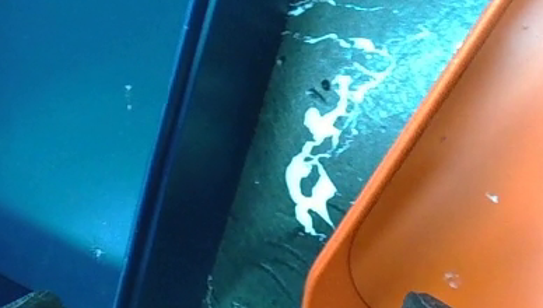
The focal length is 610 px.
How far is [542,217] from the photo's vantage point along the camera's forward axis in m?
0.181

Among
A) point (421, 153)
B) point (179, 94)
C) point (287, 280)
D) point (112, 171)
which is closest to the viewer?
point (179, 94)

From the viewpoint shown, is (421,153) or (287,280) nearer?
(421,153)

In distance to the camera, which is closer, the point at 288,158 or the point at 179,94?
the point at 179,94

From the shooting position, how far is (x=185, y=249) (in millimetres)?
194

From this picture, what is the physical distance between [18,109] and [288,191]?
0.389ft

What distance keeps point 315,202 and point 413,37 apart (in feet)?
0.200

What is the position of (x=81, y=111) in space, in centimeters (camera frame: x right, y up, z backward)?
(-7.3, 1.6, -23.6)

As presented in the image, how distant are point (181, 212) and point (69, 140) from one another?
0.267 ft

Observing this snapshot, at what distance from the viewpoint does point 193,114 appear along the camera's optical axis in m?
0.168

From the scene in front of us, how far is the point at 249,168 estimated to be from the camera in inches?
8.49

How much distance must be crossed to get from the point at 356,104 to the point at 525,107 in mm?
51

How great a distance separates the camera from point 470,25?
0.613 ft

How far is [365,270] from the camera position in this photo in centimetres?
20.1

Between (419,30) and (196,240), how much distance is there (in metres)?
0.097

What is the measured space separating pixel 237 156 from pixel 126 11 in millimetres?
68

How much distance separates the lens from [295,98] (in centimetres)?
20.8

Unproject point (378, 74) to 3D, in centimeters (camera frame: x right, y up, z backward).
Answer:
(3.4, 2.4, -19.7)

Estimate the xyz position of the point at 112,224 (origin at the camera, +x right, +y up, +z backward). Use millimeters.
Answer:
(-62, -28, -235)

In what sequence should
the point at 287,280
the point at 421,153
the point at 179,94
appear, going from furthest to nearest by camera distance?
the point at 287,280 → the point at 421,153 → the point at 179,94

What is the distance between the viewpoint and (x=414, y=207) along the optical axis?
19.4 centimetres

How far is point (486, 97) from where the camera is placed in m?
0.184
